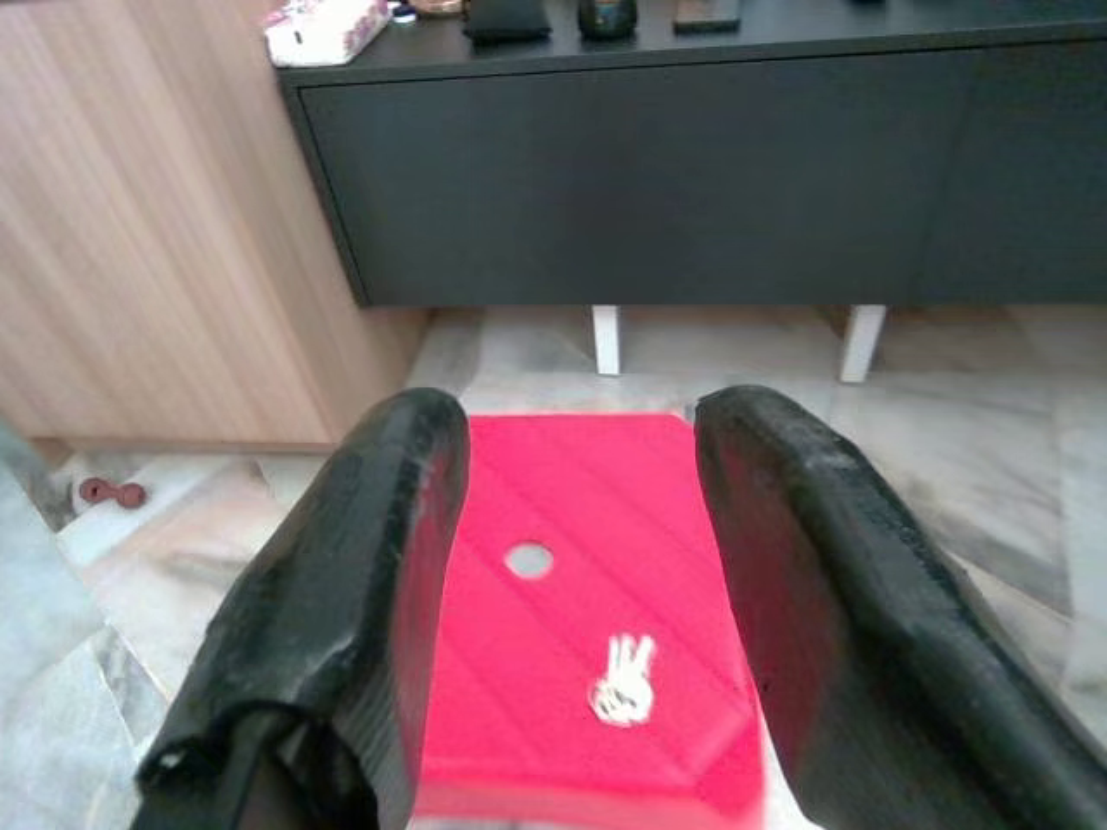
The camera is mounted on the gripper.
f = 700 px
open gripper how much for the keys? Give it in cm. 2.7 centimeters
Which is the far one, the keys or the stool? The stool
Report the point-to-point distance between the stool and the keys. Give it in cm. 15.7 centimeters
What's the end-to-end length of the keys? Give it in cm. 5.0 centimeters
